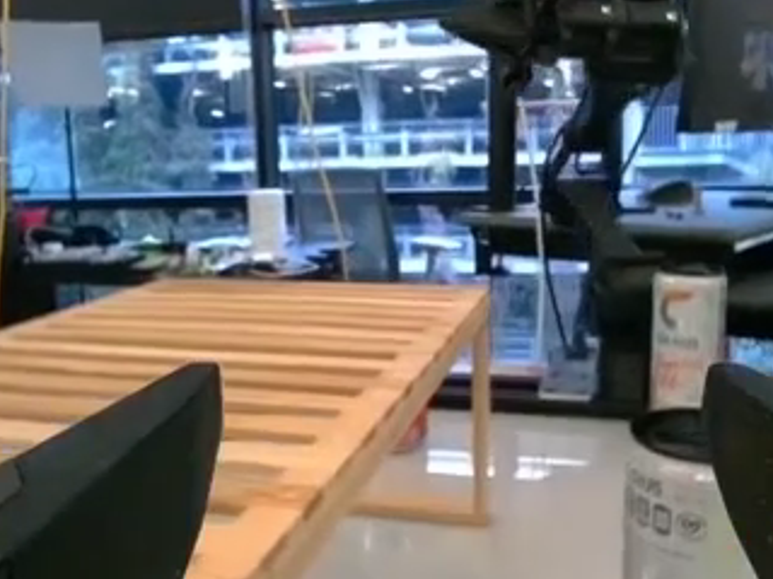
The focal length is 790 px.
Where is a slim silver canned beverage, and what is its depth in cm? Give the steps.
Location: (687, 285)
Endpoints: (653, 336), (723, 339)
Apparent span = √((723 − 653)² + (339 − 336)²) = 70 px
Actual span ≈ 5.7 cm
Depth = focal length × actual span ÷ apparent span = 790 × 5.7 ÷ 70 = 64.3 cm
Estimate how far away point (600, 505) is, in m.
0.567
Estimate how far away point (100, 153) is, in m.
3.589
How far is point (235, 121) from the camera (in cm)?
346.8
